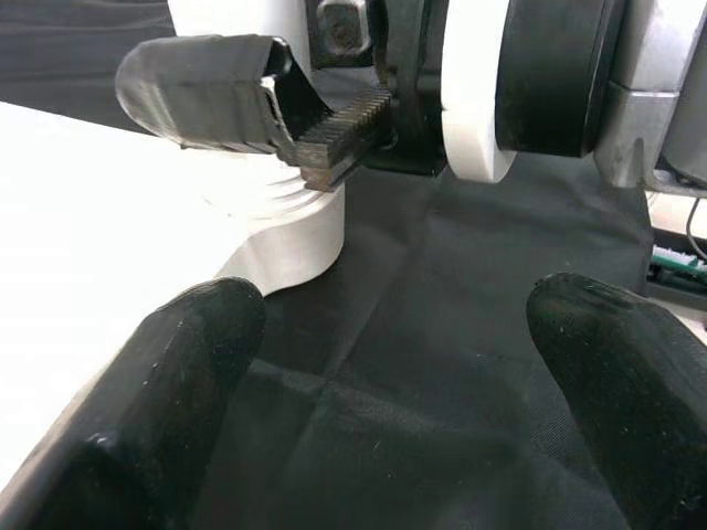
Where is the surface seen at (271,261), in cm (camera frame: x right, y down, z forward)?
(-3.0, -0.1, 16.1)

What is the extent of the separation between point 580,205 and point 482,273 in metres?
0.069

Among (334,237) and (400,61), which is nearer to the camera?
(400,61)

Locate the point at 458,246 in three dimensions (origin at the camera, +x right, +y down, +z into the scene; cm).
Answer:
(4.4, -0.8, 19.4)

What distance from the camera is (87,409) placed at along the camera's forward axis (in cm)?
5.6

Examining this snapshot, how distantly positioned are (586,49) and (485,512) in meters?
0.111

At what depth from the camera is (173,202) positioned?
0.576 feet

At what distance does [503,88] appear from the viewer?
0.089m

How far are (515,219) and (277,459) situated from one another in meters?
0.144

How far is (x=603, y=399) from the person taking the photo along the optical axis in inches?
2.88

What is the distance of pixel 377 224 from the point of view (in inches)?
8.11

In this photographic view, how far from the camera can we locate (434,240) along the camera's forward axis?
19.7 cm

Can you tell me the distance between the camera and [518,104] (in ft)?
0.294

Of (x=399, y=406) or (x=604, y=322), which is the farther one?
(x=399, y=406)

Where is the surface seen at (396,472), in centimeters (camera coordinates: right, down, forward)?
(1.1, 5.8, 12.6)

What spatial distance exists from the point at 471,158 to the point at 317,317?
0.092 m

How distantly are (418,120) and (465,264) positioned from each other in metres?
0.096

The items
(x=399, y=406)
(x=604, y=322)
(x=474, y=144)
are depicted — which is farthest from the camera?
(x=399, y=406)

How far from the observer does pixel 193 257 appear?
6.16 inches

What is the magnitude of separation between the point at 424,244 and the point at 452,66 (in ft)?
0.366

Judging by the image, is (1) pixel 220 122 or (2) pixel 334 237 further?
(2) pixel 334 237

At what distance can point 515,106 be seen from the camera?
0.090 metres

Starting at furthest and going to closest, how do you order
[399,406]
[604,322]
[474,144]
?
1. [399,406]
2. [474,144]
3. [604,322]
